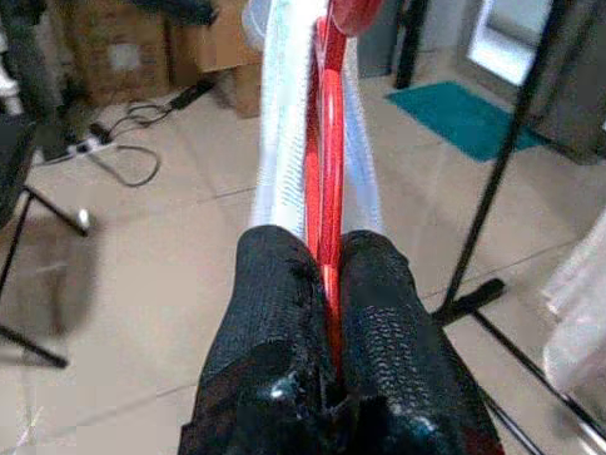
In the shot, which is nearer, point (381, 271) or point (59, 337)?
point (381, 271)

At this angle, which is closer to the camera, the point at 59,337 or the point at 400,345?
the point at 400,345

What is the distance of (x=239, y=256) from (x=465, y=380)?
4.2cm

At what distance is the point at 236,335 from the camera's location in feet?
0.219

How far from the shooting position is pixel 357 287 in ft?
0.245

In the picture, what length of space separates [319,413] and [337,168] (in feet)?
0.157

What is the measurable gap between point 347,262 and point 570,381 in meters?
0.925

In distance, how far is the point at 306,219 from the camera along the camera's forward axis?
9.5cm

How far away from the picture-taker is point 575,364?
83.5 cm

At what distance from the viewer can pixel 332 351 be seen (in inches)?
2.73

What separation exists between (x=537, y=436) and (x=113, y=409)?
81.4 centimetres

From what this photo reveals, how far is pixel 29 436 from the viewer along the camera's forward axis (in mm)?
943

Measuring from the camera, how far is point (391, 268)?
81 mm

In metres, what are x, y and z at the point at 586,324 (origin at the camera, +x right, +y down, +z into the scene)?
(0.432, 0.146, 0.794)

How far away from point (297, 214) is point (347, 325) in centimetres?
3.2

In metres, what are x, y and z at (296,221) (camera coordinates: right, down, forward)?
(-0.001, -0.001, 0.095)

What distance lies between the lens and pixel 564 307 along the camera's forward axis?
0.878m

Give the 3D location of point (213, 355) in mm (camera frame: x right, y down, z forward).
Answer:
(-12, 17, 68)

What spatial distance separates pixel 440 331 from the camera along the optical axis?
0.071 meters

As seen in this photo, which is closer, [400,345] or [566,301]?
[400,345]

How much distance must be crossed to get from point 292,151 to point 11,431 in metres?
1.095
